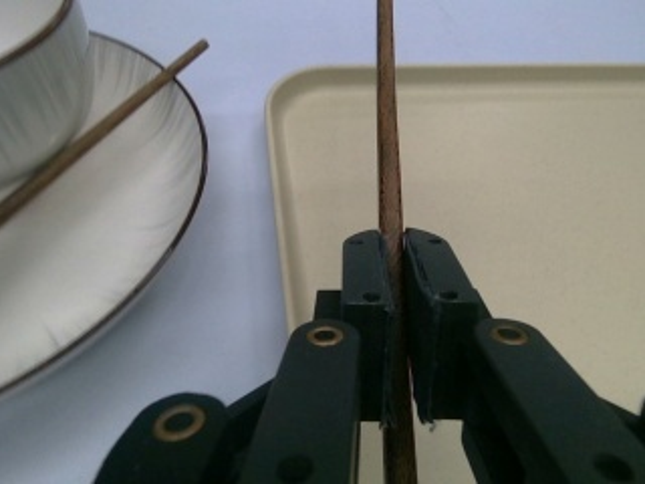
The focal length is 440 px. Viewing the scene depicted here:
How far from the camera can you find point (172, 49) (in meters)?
0.248

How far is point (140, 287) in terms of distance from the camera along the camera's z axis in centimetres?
12.6

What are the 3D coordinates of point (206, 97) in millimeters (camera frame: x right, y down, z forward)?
(-58, -73, 225)

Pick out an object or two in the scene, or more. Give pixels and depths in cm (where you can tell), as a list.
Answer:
- brown chopstick (385, 122)
- white plate (121, 263): 15.7 cm
- beige tray (573, 152): 21.8 cm

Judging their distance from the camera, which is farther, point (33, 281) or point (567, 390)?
point (33, 281)

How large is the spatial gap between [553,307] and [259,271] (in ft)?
0.373

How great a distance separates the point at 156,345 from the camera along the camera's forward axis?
0.149m

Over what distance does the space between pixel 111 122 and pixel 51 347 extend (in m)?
0.083

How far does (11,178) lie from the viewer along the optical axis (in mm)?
136

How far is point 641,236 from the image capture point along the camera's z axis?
0.613ft

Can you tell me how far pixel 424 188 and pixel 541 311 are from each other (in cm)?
7.1

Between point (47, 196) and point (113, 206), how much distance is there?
0.98 inches

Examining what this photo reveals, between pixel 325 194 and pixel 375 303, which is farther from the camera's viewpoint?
pixel 325 194

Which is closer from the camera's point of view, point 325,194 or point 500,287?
point 500,287

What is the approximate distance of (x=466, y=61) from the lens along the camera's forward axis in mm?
263

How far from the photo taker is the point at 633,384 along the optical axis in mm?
147

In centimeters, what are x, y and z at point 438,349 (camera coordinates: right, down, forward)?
(2.0, 1.8, 7.3)

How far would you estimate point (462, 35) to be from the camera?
281 millimetres
